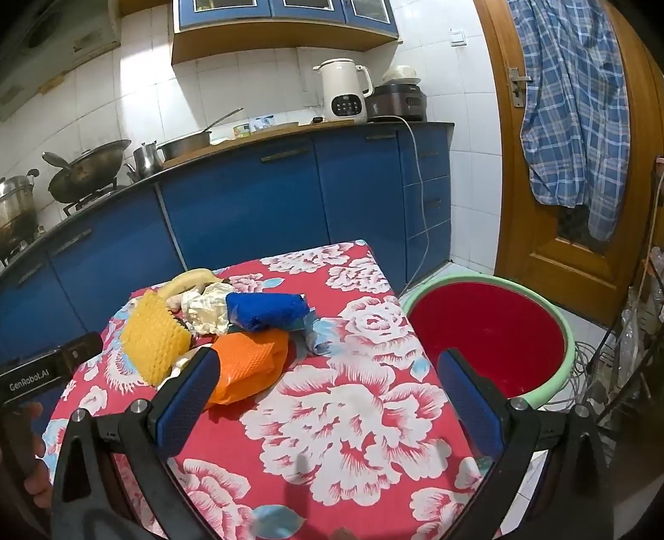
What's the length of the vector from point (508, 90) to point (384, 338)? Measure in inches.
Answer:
That's roughly 44.9 in.
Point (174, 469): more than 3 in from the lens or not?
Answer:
yes
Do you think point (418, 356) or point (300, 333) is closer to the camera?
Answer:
The nearer one is point (418, 356).
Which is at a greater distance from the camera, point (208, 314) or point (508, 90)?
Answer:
Point (508, 90), I'd say.
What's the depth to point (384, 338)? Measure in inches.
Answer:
It's roughly 10.8 in from the lens.
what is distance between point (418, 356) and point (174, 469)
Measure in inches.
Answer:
Just about 10.5 in.
